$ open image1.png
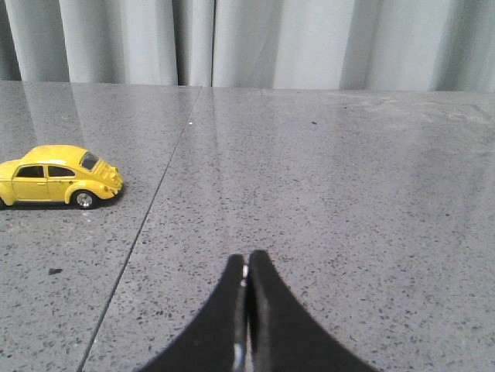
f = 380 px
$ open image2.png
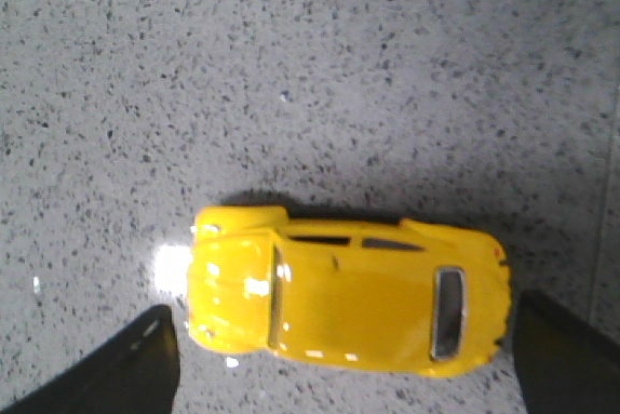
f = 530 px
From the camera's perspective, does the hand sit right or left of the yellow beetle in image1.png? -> right
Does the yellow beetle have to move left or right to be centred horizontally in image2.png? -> left
